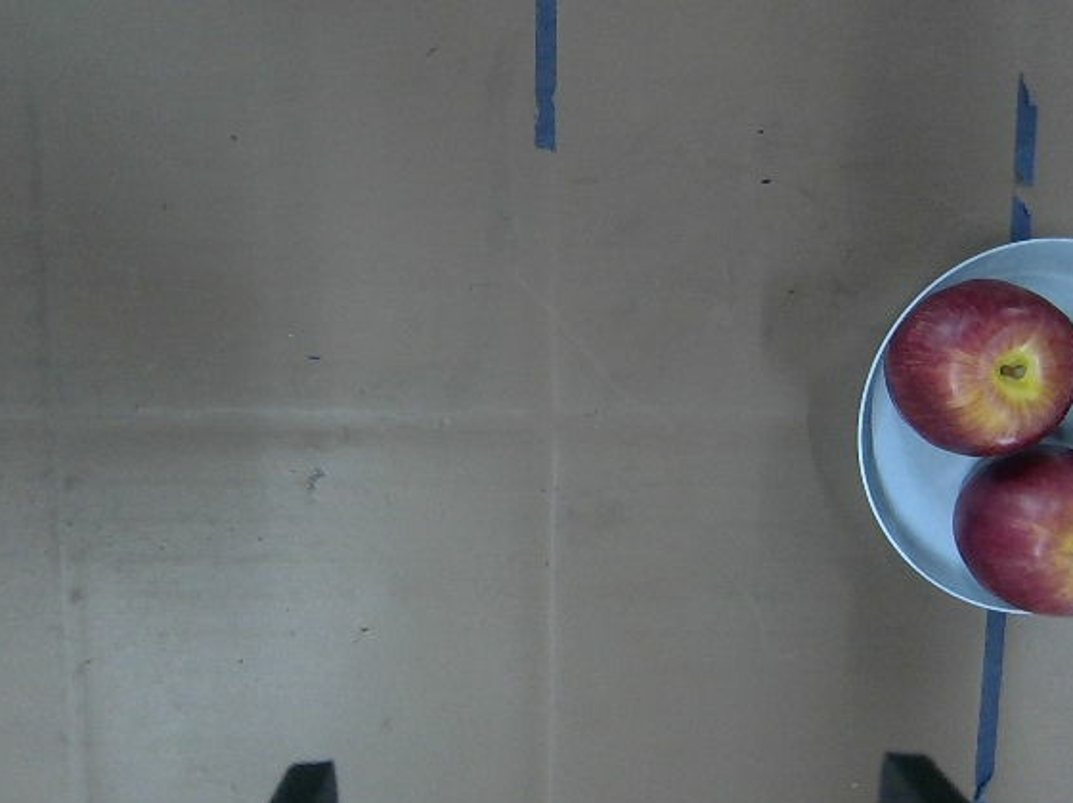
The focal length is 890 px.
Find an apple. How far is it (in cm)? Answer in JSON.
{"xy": [985, 358], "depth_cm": 37.5}
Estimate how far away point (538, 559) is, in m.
0.454
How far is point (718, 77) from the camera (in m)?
0.428
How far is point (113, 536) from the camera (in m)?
0.450
